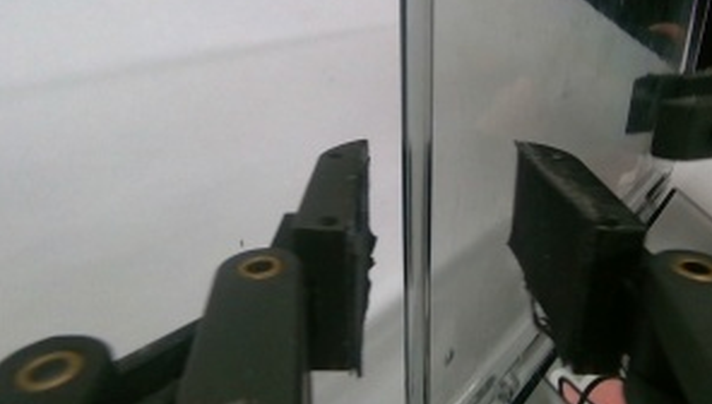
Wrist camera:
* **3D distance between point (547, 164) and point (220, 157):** 13.5 centimeters.
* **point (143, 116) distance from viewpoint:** 19.7 centimeters.
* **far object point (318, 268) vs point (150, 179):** Point (150, 179).
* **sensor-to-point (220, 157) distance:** 19.8 centimeters.
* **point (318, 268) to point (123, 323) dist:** 9.5 centimeters.
